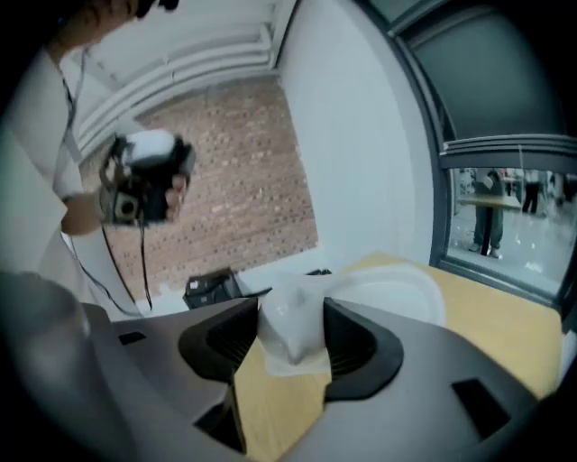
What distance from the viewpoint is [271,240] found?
1524mm

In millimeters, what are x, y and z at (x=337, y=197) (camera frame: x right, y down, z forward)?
(395, -275, 1061)

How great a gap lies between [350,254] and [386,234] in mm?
461

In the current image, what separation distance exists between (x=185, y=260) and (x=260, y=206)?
1.04 m

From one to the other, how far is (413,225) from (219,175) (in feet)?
5.26

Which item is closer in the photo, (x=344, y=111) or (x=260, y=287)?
(x=344, y=111)

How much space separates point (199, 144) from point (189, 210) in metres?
0.70

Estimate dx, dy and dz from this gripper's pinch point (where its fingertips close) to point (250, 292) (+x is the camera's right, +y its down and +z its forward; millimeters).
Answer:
(-449, 671, 1380)

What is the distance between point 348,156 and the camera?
789 mm

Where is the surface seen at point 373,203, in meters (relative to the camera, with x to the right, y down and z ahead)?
(0.501, -0.163, 0.728)

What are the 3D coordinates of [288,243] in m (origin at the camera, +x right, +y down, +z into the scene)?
(-0.003, 0.143, 1.584)

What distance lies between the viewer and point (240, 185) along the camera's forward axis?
4.396ft

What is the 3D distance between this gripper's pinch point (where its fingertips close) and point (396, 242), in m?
0.80

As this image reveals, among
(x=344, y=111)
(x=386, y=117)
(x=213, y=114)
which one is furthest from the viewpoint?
(x=213, y=114)

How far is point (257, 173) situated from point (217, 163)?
431 mm

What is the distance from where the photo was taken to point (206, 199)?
1272 millimetres

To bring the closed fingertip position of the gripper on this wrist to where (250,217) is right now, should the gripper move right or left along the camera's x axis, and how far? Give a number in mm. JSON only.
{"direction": "left", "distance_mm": 409}

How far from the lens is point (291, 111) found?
124.9 centimetres

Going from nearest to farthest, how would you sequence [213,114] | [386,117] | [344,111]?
1. [386,117]
2. [344,111]
3. [213,114]

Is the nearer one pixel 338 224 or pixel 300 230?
pixel 338 224

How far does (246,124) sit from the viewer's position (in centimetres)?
122.2

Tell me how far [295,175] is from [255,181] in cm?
44.7

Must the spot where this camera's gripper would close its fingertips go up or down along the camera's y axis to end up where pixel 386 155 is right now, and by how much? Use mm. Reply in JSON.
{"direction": "up", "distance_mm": 422}

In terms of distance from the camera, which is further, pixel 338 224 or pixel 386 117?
pixel 338 224

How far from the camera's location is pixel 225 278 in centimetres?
112.2

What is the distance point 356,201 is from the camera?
2.841ft

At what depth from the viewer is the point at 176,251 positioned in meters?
1.25
